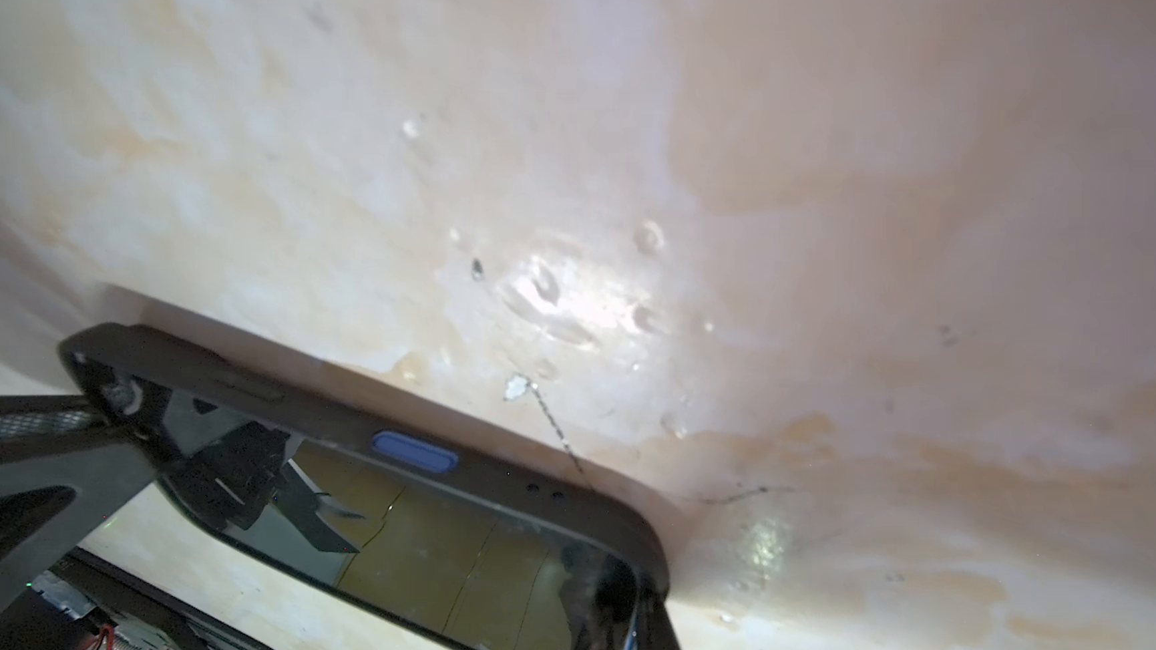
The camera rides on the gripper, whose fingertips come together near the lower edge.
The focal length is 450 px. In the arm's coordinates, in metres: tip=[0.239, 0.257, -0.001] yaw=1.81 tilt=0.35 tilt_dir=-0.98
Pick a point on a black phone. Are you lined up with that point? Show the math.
Black phone: pixel (478, 551)
Where the gripper would land: (618, 614)
Offset right in the image ≈ -0.029 m
Offset up in the image ≈ 0.013 m
Image right, in the arm's axes = (cos(yaw), sin(yaw)) = (cos(1.81), sin(1.81)) = (-0.237, 0.972)
Image up, in the arm's axes = (-sin(yaw), cos(yaw)) = (-0.972, -0.237)
Move = offset right × image right + offset up × image up = -0.029 × (-0.237, 0.972) + 0.013 × (-0.972, -0.237) = (-0.006, -0.031) m
New position = tip + move = (0.239, 0.257) + (-0.006, -0.031) = (0.233, 0.226) m
Length of the move = √((-0.006)² + (-0.031)²) = 0.032 m
Lined up (within 0.02 m)? 0.032 ≥ 0.02, so no
